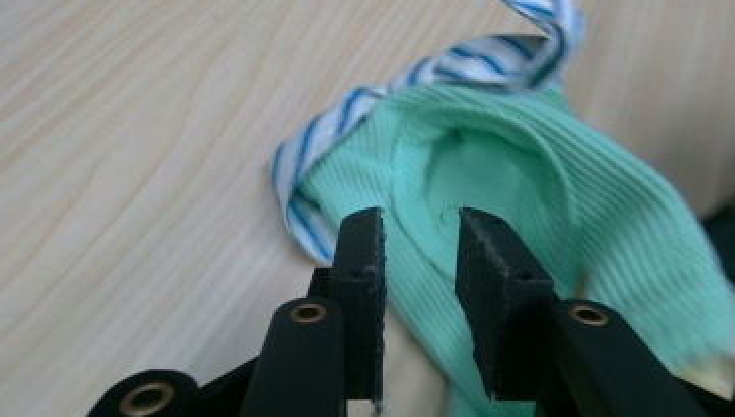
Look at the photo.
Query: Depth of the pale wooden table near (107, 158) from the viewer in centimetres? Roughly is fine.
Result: Approximately 18 centimetres
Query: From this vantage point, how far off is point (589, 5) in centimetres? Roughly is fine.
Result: Approximately 25 centimetres
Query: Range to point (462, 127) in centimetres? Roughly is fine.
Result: Approximately 16 centimetres
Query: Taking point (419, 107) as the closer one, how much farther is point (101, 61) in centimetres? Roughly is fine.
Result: Approximately 5 centimetres
